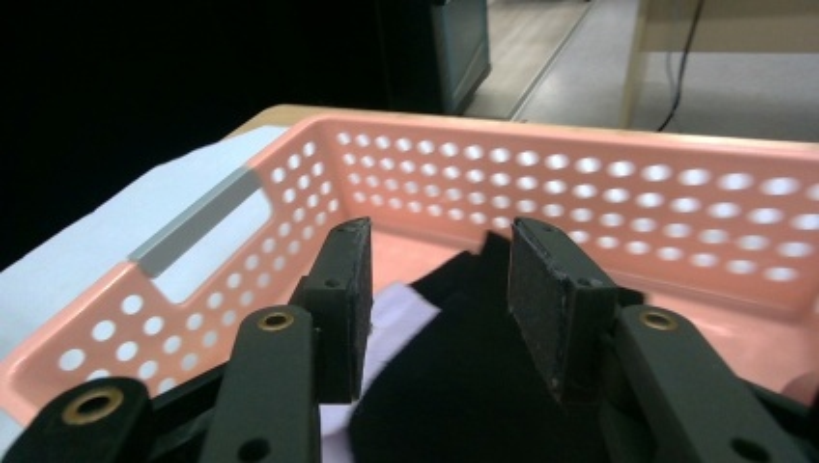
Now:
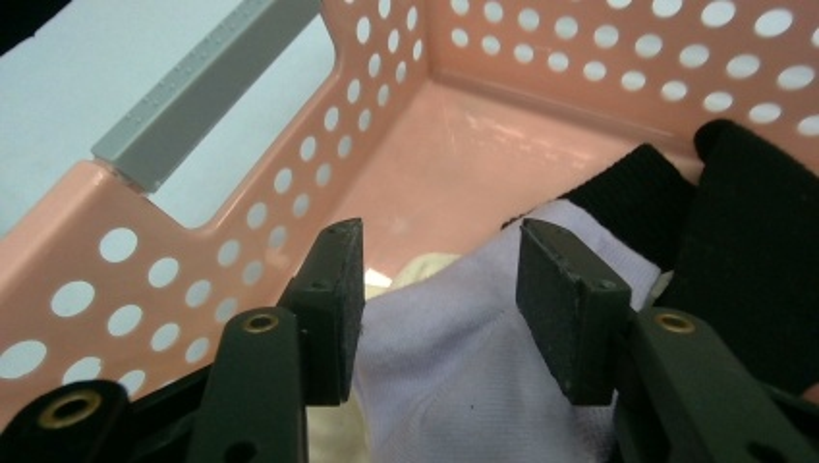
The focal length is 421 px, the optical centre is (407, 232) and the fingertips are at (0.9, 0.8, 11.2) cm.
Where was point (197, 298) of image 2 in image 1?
[171, 347]
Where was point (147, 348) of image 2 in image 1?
[136, 374]
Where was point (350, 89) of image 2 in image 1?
[282, 228]
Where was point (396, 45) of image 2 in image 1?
[315, 203]
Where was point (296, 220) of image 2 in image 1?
[242, 308]
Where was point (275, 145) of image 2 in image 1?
[230, 258]
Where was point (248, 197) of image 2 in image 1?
[210, 288]
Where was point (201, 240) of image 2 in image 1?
[179, 310]
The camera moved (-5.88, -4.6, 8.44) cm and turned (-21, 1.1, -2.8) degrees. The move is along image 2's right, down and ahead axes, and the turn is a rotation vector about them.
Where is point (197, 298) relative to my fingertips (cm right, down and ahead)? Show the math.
Match in image 1: (171, 347)
Lens distortion: small
Without the rotation = (171, 347) rotated by (21, -1.1, 2.8) degrees = (165, 179)
Shift in y = 179 - 298 = -119 px
Pixels from centre = 179 - 232 = -53 px
Depth = (focal length * move down - pixels from centre * move ahead) / shift = (421 * (-4.6) - (-53) * 8.44) / (-119) = (-1936.6 - (-447.32)) / (-119) = -1489.28 / (-119) = 12.5 cm
Right of the camera = (x - centre x) * depth / focal length = (197 - 407) * 12.5 / 421 = -6.2 cm
Down from the camera = (y - centre y) * depth / focal length = (298 - 232) * 12.5 / 421 = 2.0 cm
From the fingertips = (right, down, depth) - fingertips = (-6.2, 2.0, 12.5) - (0.9, 0.8, 11.2) = (-7.1, 1.2, 1.3) cm
Between the fingers? no
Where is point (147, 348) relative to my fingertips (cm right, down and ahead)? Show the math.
Match in image 1: (136, 374)
Lens distortion: small
Without the rotation = (136, 374) rotated by (21, -1.1, 2.8) degrees = (135, 202)
Shift in y = 202 - 348 = -146 px
Pixels from centre = 202 - 232 = -30 px
Depth = (focal length * move down - pixels from centre * move ahead) / shift = (421 * (-4.6) - (-30) * 8.44) / (-146) = (-1936.6 - (-253.2)) / (-146) = -1683.4 / (-146) = 11.5 cm
Right of the camera = (x - centre x) * depth / focal length = (147 - 407) * 11.5 / 421 = -7.1 cm
Down from the camera = (y - centre y) * depth / focal length = (348 - 232) * 11.5 / 421 = 3.2 cm
From the fingertips = (right, down, depth) - fingertips = (-7.1, 3.2, 11.5) - (0.9, 0.8, 11.2) = (-8.0, 2.4, 0.3) cm
Between the fingers? no
